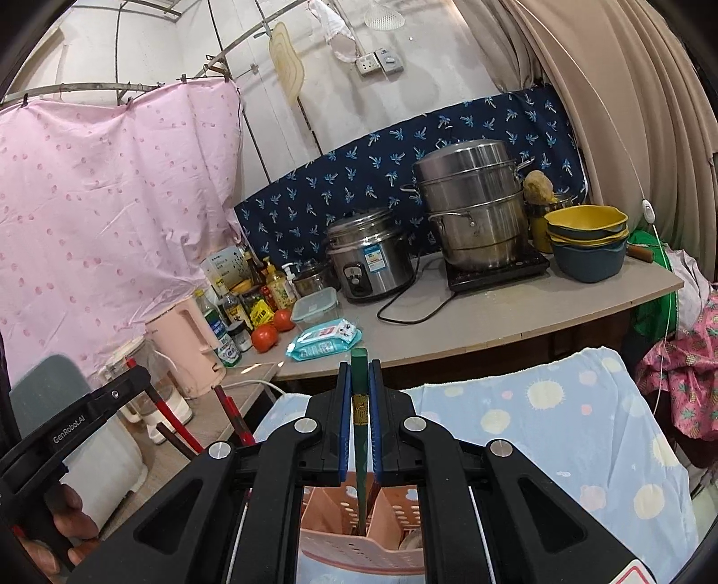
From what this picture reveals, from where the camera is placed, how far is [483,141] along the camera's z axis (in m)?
0.544

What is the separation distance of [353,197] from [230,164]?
2.004ft

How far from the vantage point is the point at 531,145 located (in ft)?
2.394

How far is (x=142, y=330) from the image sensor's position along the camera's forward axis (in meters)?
0.661

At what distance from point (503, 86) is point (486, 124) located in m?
0.250

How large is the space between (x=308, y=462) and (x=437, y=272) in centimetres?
89.8

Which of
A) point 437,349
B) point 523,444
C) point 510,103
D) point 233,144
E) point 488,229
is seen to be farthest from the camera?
point 233,144

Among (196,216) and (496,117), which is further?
(196,216)

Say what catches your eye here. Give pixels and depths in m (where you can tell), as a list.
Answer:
- basket (329, 543)
- green chopstick (359, 364)
- light blue cloth (560, 418): 0.295 m

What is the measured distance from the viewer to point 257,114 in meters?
1.031

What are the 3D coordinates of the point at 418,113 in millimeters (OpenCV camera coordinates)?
(228, -750, 913)

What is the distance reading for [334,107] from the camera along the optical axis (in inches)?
38.07

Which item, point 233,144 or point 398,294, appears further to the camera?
point 233,144

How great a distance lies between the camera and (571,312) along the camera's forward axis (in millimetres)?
449

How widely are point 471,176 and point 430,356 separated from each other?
0.416m

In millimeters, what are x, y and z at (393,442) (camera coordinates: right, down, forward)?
(9, 41, 73)

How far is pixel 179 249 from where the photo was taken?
880 mm

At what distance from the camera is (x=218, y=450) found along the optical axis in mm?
63
